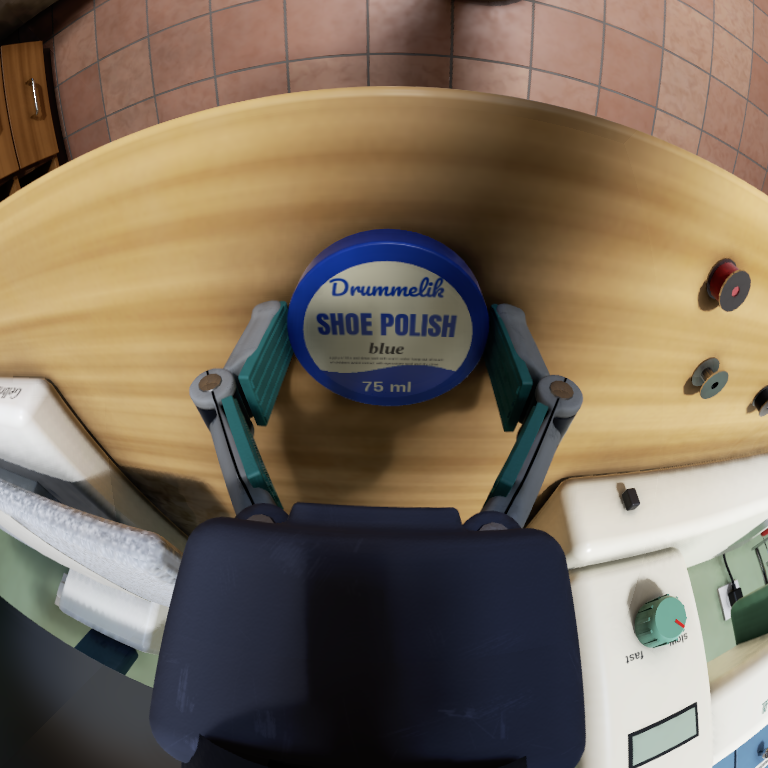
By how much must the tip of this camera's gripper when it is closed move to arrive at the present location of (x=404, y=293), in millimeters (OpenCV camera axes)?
(6, -12, -16)

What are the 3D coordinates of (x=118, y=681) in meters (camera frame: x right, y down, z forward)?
(-0.289, 0.324, 0.209)

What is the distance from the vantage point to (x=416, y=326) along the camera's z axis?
0.421 feet

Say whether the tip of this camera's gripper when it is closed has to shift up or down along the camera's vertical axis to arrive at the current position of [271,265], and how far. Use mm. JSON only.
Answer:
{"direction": "up", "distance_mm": 27}

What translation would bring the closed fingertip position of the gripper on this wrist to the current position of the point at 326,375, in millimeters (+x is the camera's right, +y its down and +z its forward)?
(-25, 15, 12)

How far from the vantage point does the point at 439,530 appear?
5.9 cm

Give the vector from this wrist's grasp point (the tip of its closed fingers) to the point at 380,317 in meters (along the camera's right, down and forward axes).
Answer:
(-0.003, -0.005, -0.009)

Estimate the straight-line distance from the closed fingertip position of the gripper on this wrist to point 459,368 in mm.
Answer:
33

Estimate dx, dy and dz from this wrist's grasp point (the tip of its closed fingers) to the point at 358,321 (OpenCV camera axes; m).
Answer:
(-0.011, -0.004, -0.008)

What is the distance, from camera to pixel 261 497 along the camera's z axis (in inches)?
3.19

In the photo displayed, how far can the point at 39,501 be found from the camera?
0.153 m

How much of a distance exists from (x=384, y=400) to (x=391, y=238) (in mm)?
73

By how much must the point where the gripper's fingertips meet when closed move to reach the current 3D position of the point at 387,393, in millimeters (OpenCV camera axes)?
(0, 23, 18)

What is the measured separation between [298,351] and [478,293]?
73 millimetres

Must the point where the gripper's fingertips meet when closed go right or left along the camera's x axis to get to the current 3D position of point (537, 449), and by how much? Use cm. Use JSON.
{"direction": "right", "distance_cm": 3.7}

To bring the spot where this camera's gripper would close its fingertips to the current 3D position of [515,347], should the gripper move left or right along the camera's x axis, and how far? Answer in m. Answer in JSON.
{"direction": "right", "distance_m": 0.042}

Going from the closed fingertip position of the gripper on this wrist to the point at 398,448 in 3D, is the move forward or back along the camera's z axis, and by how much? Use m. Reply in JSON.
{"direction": "forward", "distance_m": 0.071}

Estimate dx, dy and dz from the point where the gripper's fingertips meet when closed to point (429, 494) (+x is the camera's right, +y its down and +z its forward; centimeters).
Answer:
(3.1, 9.8, 11.1)

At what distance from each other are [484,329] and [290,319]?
0.072 m

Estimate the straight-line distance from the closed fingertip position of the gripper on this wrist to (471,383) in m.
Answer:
0.054
